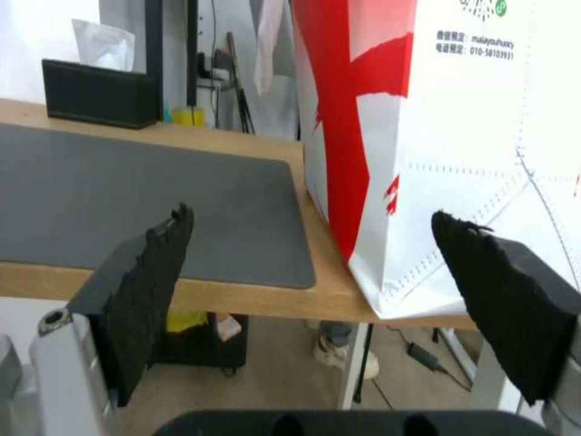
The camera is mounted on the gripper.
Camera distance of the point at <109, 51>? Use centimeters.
~69 cm.

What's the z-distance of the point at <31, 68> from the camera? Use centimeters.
~78 cm.

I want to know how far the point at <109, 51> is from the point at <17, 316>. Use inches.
~31 in.

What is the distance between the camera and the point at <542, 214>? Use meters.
~0.23 m.

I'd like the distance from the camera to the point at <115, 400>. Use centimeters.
~8 cm.

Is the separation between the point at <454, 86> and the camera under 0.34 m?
Yes.

